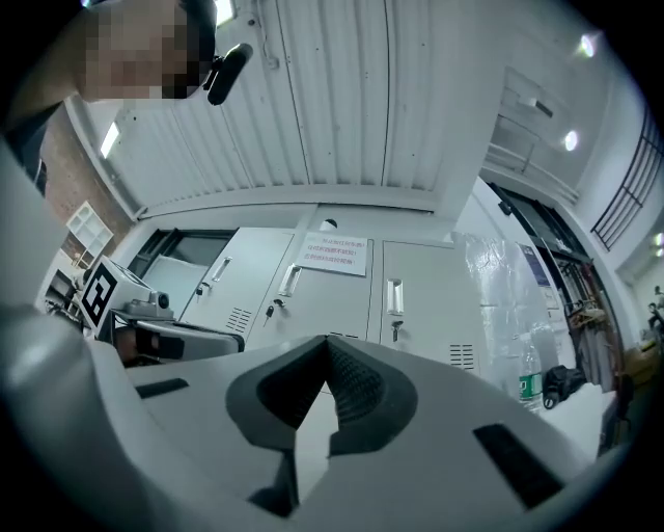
* **measured depth of the spot at (297,177):** 1.497 metres.
* **measured depth of the spot at (393,246):** 0.496 metres.
* **measured depth of the spot at (429,333):** 0.323 metres.
